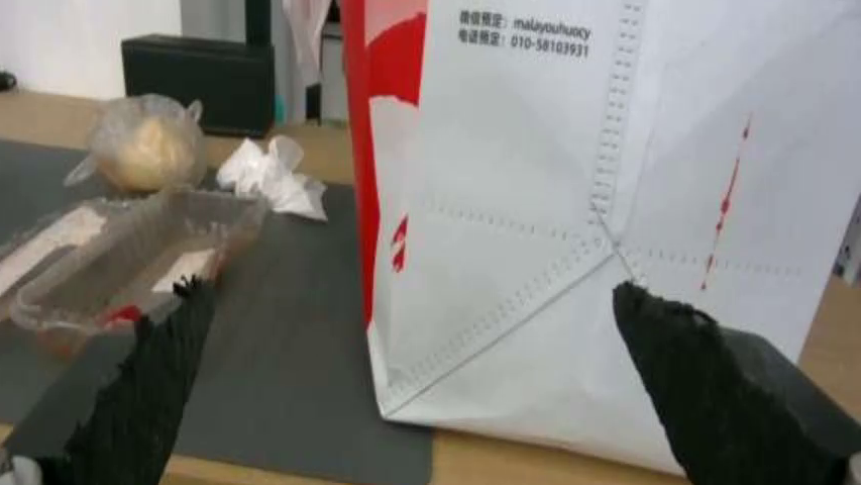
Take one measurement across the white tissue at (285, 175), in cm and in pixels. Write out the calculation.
Actual size ≈ 10.5 cm
Edges: (233, 153), (322, 191)
Size in the image = √((322 − 233)² + (191 − 153)²) = 97 px
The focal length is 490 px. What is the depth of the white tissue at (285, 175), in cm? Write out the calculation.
Depth = focal length × actual size ÷ size in the image = 490 × 10.5 ÷ 97 = 53.0 cm
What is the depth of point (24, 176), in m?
0.531
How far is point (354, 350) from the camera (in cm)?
33.5
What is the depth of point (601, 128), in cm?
22.3
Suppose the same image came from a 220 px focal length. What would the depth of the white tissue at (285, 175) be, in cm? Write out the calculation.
Depth = focal length × actual size ÷ size in the image = 220 × 10.5 ÷ 97 = 23.8 cm
